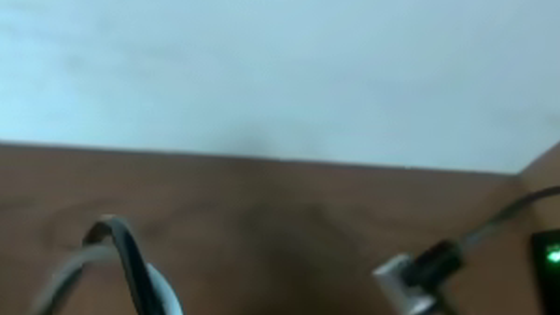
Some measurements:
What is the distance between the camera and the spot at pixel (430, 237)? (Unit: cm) about 84 cm
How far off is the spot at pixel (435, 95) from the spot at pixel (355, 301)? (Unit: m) about 0.28 m
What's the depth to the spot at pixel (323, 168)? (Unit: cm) about 81 cm
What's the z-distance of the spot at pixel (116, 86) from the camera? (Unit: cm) about 57 cm
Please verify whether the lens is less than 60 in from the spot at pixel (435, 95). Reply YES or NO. YES
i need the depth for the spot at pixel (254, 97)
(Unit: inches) about 26 in
